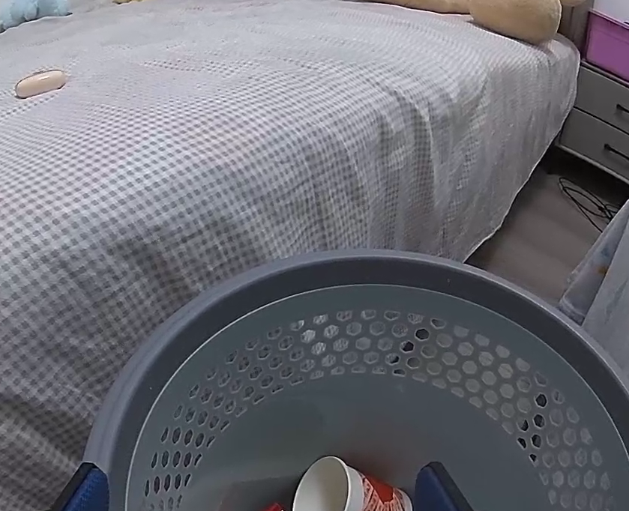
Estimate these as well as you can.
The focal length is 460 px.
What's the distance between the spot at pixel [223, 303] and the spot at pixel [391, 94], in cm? roughly 28.7 centimeters
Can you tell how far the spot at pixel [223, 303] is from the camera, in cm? roughly 22.1 centimeters
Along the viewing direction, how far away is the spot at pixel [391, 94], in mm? roughly 413 millimeters
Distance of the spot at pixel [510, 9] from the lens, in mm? roughly 870 millimeters
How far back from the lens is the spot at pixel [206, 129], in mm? roughly 285 millimeters
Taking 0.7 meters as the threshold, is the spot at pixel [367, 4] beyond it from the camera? yes
